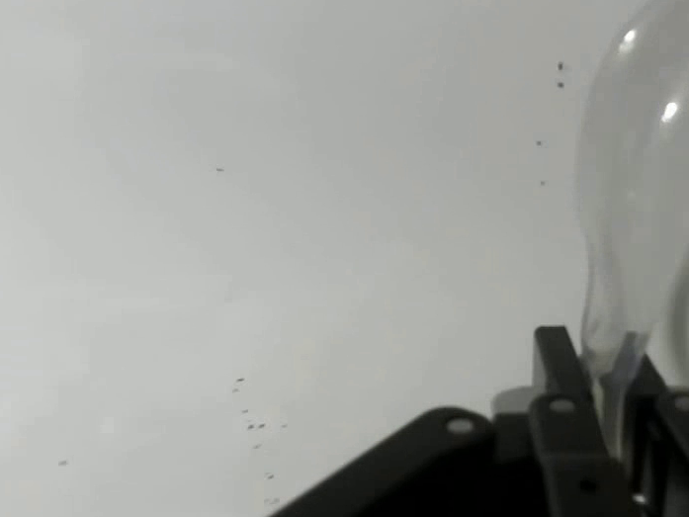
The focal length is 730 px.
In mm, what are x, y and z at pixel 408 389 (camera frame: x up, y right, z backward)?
(-48, 23, -261)

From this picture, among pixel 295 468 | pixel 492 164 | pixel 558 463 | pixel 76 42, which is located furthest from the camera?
pixel 295 468

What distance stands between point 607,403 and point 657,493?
0.026m

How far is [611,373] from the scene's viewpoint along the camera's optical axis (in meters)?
0.147

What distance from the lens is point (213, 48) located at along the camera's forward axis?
0.745ft

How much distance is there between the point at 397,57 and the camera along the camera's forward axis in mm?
210

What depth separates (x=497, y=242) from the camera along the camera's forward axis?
0.224 meters

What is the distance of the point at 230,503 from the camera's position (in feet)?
1.031

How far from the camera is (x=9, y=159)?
268 mm

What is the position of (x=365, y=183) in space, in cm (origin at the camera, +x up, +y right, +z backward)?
(2.3, 0.7, -23.0)

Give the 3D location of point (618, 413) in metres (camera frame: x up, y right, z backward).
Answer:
(-0.031, 0.055, -0.139)

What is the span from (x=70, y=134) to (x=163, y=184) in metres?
0.033

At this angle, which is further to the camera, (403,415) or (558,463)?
(403,415)

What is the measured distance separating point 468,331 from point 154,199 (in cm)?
11.4

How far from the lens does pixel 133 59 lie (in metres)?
0.237

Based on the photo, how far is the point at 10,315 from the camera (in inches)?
11.85

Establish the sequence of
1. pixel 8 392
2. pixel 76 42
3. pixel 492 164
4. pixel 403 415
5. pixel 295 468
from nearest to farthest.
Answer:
pixel 492 164, pixel 76 42, pixel 403 415, pixel 295 468, pixel 8 392

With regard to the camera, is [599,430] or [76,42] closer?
[599,430]

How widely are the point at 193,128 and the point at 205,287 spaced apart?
2.26 inches

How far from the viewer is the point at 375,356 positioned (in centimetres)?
25.8

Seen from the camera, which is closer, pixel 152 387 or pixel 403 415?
pixel 403 415

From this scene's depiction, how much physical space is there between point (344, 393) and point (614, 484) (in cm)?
18.2

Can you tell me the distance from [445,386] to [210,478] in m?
0.116
